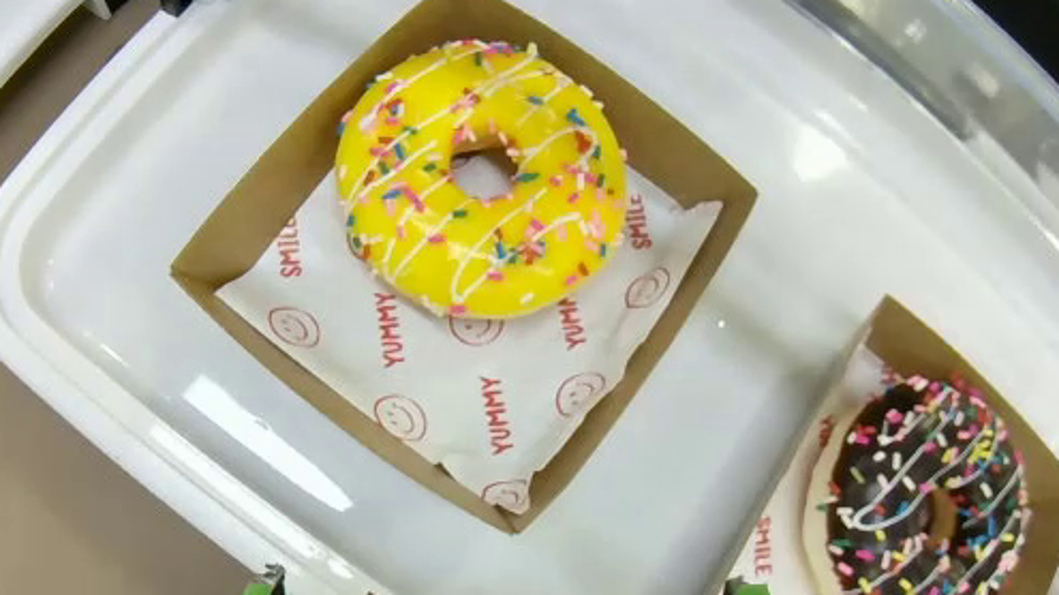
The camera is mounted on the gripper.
How wide must the gripper open to fit around the yellow donut located at x=503, y=255 (cm)?
Around 8.9 cm
Depth to the chocolate donut located at x=918, y=501, please. Give it in cm.
Around 22.2 cm
